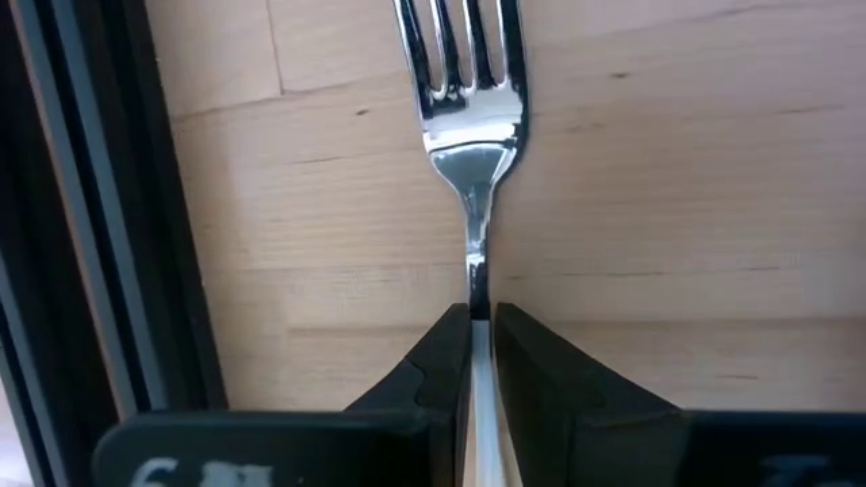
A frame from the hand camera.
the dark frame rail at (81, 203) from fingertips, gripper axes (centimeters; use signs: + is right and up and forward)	(-11, 3, 2)
